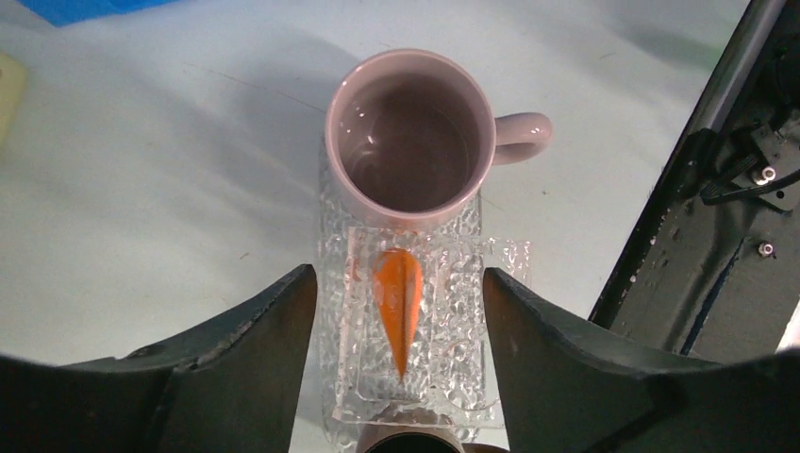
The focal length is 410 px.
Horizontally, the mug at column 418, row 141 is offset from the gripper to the right.
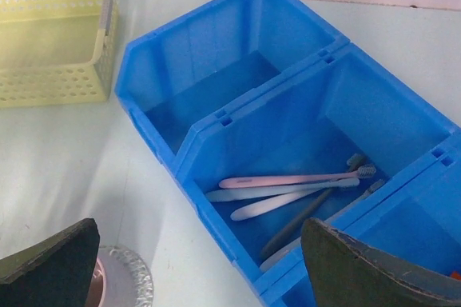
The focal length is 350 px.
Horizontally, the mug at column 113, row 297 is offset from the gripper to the left.
